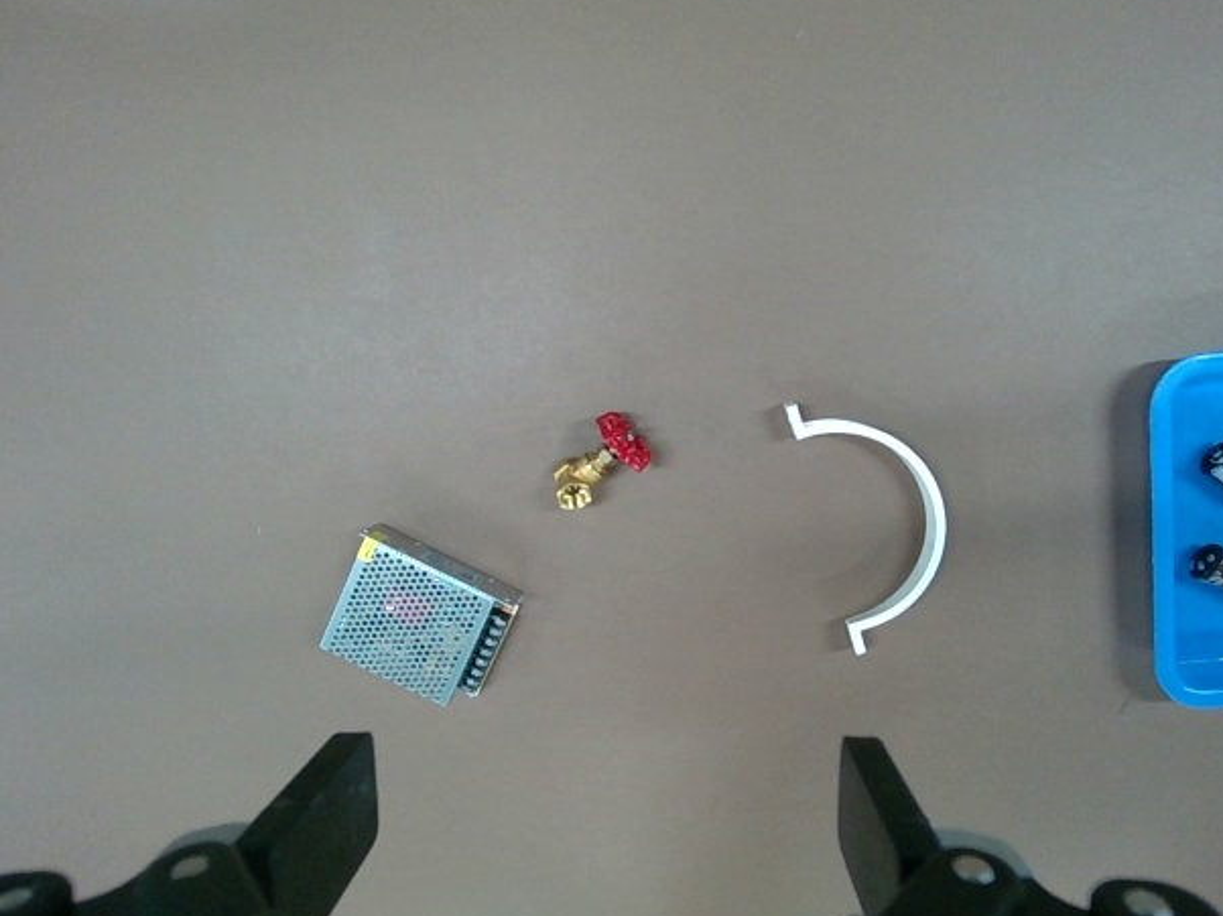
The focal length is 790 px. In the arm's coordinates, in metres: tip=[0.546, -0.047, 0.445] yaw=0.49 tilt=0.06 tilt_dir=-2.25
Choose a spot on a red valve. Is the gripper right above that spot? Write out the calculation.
Red valve: pixel (616, 427)
Spot straight below the gripper: (674, 497)
Offset right in the image: about -0.040 m
Offset up in the image: about 0.057 m
Image right, in the arm's axes = (cos(yaw), sin(yaw)) = (cos(0.49), sin(0.49)) = (0.882, 0.471)
Image up, in the arm's axes = (-sin(yaw), cos(yaw)) = (-0.471, 0.882)
Move = offset right * image right + offset up * image up = -0.040 * (0.882, 0.471) + 0.057 * (-0.471, 0.882) = (-0.062, 0.031) m
Target = tip + move = (0.546, -0.047) + (-0.062, 0.031) = (0.484, -0.016) m
Length of the move = sqrt((-0.062)^2 + 0.031^2) = 0.069 m
Lined up (within 0.02 m)? 0.069 >= 0.02, so no
